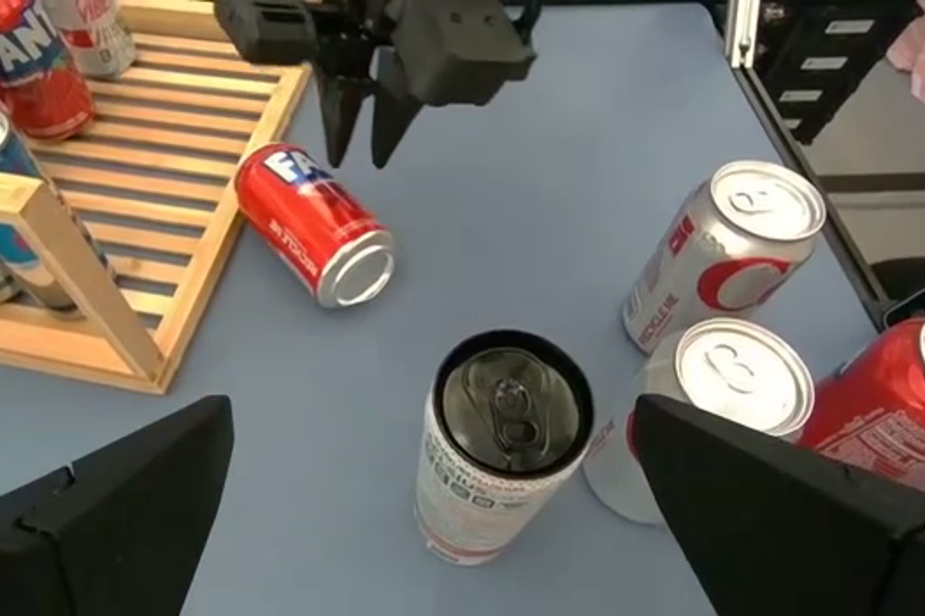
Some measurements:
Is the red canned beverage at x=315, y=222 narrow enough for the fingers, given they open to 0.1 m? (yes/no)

yes

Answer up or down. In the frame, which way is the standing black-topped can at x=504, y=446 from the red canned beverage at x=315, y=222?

down

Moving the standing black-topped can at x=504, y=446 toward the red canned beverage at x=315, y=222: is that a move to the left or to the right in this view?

left

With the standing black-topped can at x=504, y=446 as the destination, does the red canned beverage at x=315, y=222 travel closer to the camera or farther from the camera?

closer

